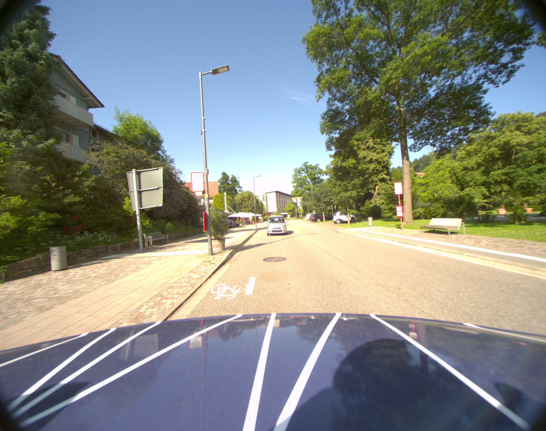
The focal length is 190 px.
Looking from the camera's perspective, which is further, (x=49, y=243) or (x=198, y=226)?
(x=198, y=226)

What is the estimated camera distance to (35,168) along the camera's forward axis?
8248 mm

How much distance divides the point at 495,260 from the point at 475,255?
580 millimetres

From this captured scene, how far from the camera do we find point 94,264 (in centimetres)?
772

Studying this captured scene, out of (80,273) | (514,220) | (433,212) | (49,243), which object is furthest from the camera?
(433,212)

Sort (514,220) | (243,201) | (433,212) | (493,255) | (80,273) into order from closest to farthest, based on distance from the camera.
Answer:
(493,255), (80,273), (514,220), (433,212), (243,201)

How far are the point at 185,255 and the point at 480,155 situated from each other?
7717 cm

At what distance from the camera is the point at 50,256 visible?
6670mm

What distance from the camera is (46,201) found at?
345 inches

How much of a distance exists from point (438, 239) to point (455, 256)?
3.15 metres

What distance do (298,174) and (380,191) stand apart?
2951 centimetres

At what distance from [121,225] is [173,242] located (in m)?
3.66

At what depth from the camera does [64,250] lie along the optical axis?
7638mm

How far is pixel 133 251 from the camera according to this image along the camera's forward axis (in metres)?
10.3

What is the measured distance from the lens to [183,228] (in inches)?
688

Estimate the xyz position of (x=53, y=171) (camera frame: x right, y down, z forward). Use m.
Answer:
(-10.23, -2.13, 8.90)

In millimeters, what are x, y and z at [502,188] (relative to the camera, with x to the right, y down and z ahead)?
(56960, -7342, 47902)

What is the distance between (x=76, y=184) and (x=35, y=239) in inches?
115

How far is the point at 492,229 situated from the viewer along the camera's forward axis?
991 cm

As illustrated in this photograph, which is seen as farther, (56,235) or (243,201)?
(243,201)

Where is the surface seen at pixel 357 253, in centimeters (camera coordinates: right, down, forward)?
(349, 148, 802)

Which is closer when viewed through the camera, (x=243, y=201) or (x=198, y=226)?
(x=198, y=226)

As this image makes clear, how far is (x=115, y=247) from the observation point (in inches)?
369
